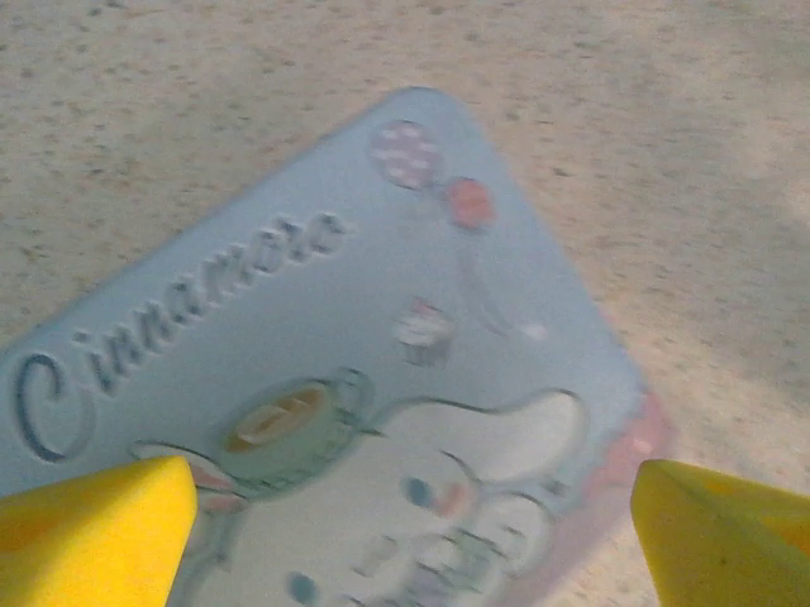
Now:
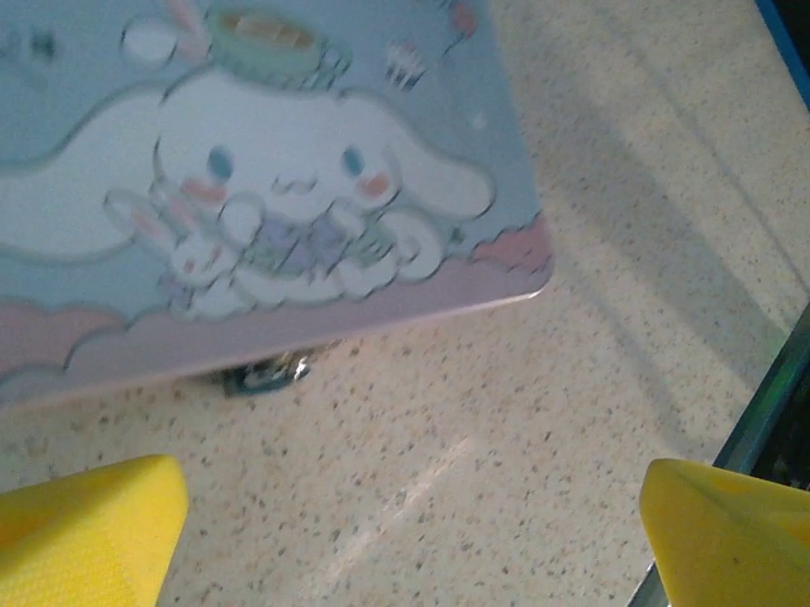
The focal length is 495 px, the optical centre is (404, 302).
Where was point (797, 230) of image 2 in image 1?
out of view
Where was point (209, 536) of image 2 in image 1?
out of view
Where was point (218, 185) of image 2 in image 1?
out of view
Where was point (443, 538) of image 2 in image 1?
out of view
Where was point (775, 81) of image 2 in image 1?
out of view
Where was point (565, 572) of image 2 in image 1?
out of view
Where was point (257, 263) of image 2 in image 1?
out of view
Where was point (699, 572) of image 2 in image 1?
on the gripper
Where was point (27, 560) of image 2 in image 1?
on the gripper
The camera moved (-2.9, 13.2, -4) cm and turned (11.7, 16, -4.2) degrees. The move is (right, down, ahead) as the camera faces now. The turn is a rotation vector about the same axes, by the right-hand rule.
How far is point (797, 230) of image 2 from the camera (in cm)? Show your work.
In image 1: out of view, so can't triangulate
Estimated depth ≈ 42.3 cm
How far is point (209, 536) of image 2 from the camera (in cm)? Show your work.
In image 1: out of view, so can't triangulate
Estimated depth ≈ 16.6 cm
